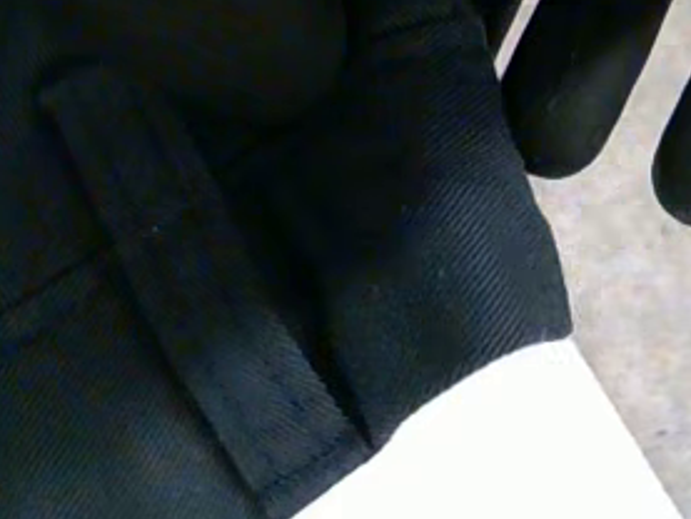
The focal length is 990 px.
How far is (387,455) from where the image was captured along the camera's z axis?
13.66 inches

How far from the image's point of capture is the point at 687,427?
59.2cm

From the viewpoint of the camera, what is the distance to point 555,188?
0.60 m

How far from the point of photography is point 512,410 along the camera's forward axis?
0.47 metres

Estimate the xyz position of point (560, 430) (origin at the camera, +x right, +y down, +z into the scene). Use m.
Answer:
(0.110, 0.087, 0.505)

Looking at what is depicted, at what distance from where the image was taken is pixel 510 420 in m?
0.46

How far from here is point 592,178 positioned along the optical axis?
59.0 centimetres

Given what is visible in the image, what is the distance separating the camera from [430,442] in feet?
1.24

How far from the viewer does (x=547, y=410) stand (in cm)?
50.6

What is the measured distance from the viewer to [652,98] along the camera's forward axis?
22.33 inches
